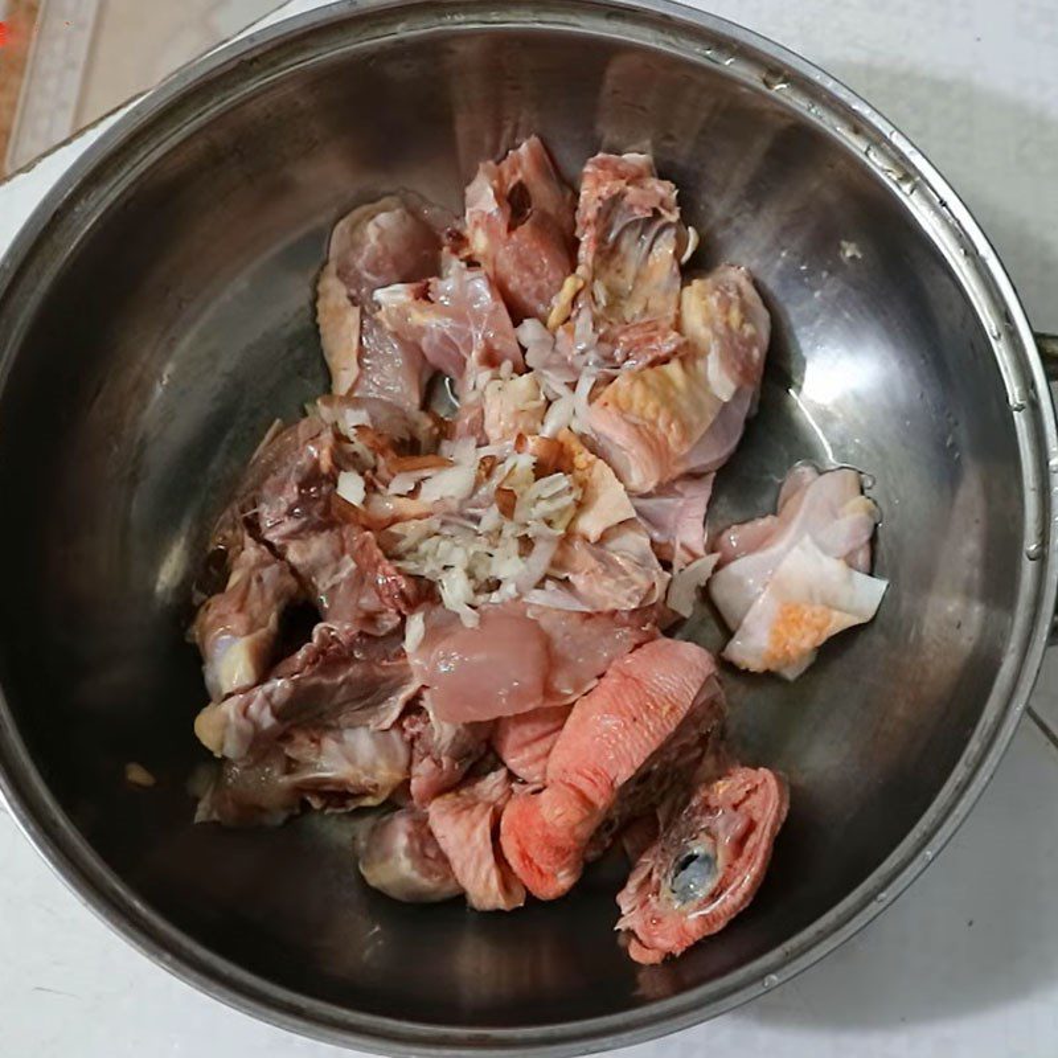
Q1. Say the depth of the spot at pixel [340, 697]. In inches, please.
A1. 22.4

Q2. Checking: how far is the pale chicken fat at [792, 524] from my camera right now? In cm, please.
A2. 58.9

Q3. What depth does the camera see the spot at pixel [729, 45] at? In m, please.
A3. 0.549

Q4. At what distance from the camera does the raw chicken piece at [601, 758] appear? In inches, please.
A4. 21.3

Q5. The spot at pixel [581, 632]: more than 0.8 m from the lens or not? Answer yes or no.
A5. No

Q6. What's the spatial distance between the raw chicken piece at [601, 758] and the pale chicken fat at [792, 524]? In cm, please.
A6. 10.5

